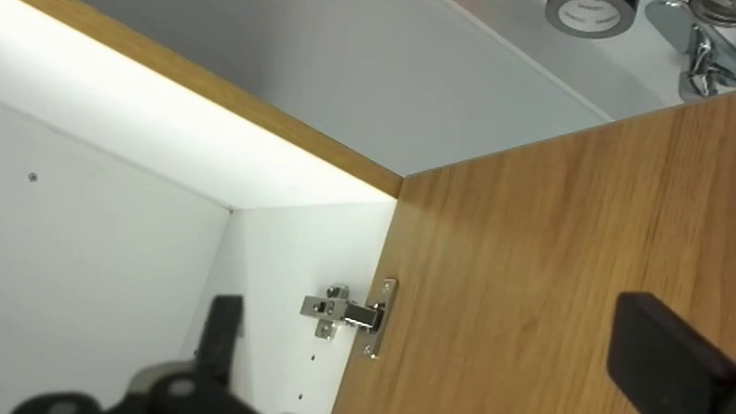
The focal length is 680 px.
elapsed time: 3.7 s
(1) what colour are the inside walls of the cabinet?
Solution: The inside walls of the cabinet are white.
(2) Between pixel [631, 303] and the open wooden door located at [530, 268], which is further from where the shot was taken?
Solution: The open wooden door located at [530, 268].
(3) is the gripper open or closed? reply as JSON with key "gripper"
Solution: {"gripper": "open"}
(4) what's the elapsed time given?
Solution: The elapsed time is 3.7 s.
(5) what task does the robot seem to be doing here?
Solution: It seems to be opening or closing a cabinet door.
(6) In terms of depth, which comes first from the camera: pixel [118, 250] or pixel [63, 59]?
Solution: Pixel [63, 59].
